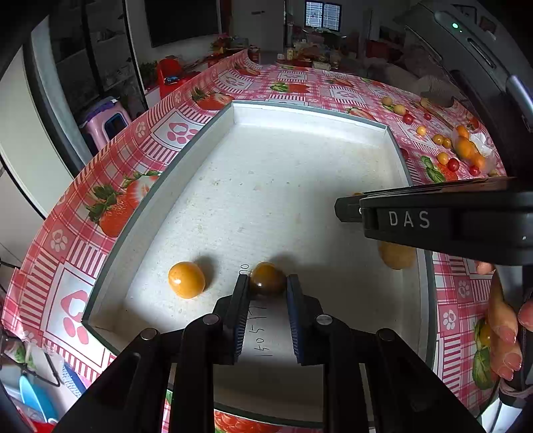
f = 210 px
From the camera's view, to reach the orange tomato near (186, 279), which way must the dark brownish tomato near (267, 277) travel horizontally?
Answer: Left.
Horizontally in the photo, is the path from the white tray near (286, 173) to the orange tomato near (186, 279) to the right or to the left?
Answer: Left.
To land on the dark brownish tomato near (267, 277), should the white tray near (286, 173) move up or down on screen?
Answer: Down.
Is the dark brownish tomato near (267, 277) narrower than 0.008 m or not? True or false?
Answer: False.
quick depth q: does the orange tomato near (186, 279) need to go farther from the cam or closer to the cam to get to the white tray near (286, 173)?
Answer: Farther.
Picture-wise, does getting the white tray near (286, 173) to the orange tomato near (186, 279) require moving it down or up?
Answer: Down.
If the white tray near (286, 173) stays put, does the dark brownish tomato near (267, 277) need a nudge closer to the camera or farther from the camera to meet it?
Answer: Farther.
